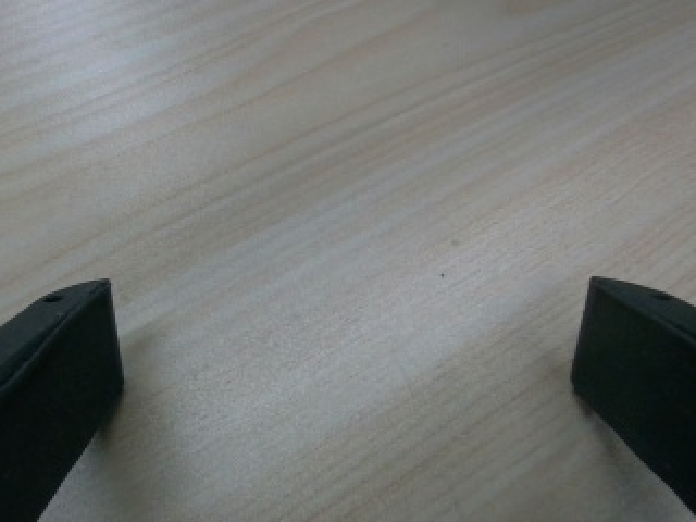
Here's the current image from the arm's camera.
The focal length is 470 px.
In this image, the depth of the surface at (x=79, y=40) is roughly 0.159 meters.
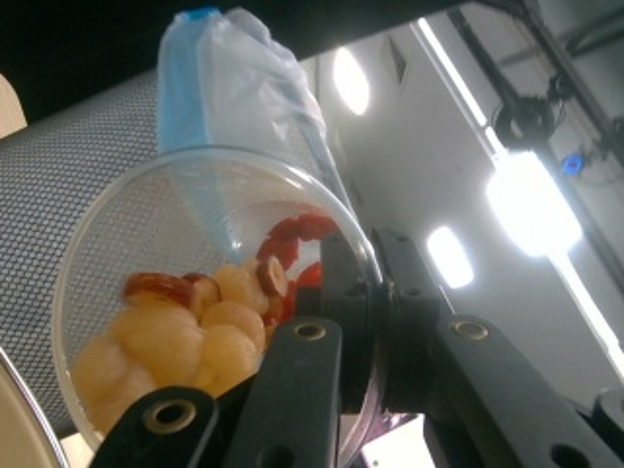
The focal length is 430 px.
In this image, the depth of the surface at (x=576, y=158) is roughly 3.007 meters.
